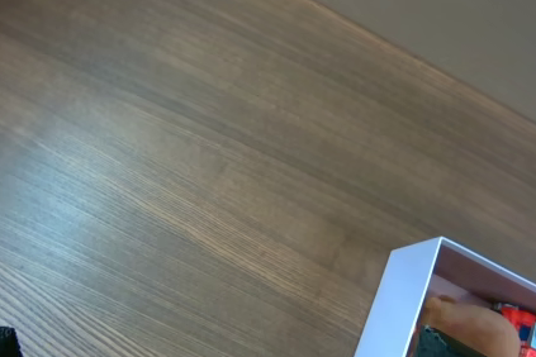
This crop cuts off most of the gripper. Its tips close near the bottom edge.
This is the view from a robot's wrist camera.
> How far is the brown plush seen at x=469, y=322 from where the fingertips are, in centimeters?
Distance is 40.3 cm.
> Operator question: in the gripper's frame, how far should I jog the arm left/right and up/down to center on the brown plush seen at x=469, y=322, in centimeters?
The gripper should go 24.7 cm right and 21.1 cm down.
